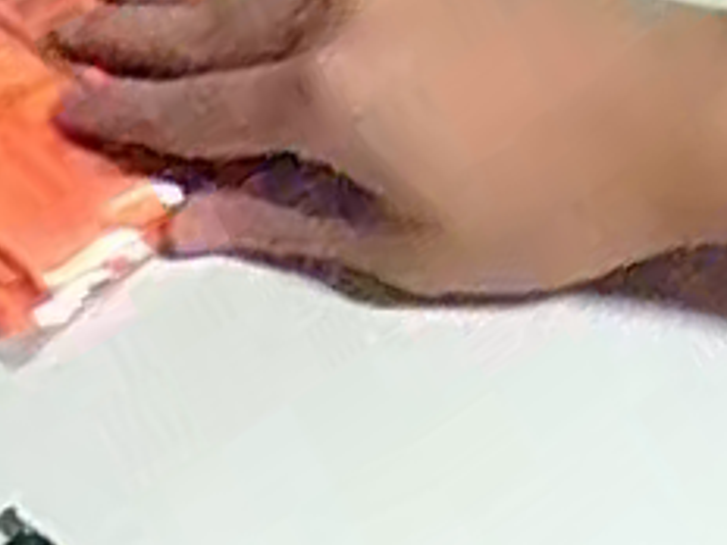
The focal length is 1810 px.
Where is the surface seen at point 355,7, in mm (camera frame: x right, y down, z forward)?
(-2, -60, 409)

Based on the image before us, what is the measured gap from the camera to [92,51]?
46.8 cm

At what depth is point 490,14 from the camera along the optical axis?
15.97 inches

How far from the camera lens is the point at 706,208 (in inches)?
15.98

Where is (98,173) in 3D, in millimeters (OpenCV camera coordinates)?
(-66, -25, 458)

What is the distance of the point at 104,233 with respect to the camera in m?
0.445

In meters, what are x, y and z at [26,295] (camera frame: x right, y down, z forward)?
(-0.080, 0.006, 0.436)

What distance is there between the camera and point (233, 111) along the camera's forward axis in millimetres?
425

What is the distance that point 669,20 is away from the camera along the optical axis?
1.321ft

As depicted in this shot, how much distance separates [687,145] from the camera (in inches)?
15.82

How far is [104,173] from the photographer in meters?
0.458

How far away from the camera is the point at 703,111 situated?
1.315ft
